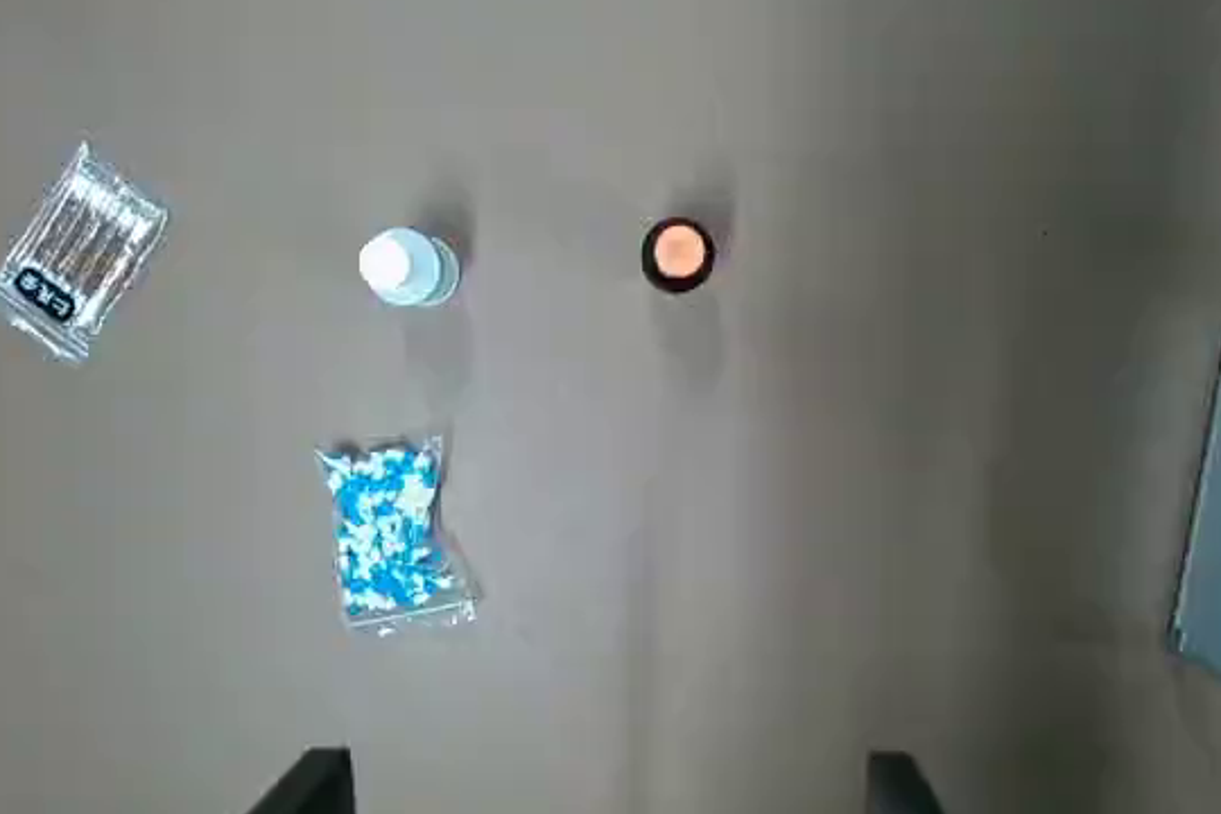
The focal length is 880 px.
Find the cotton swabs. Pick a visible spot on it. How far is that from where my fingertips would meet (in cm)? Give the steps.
Where the fingertips would meet: at (615, 767), depth ≈ 15.6 cm
Cotton swabs: at (73, 245), depth ≈ 58.8 cm
Forward = object depth - fingertip depth = 58.8 - 15.6 = 43.2 cm
Right of the fingertips ≈ -39.0 cm
Down from the fingertips ≈ -21.1 cm
Straight-line distance = √(forward² + right² + down²) = √(43.2² + (-39.0)² + (-21.1)²) = 61.9 cm
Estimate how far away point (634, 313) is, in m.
0.601
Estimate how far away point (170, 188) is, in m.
0.582
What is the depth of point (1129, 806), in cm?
67.0
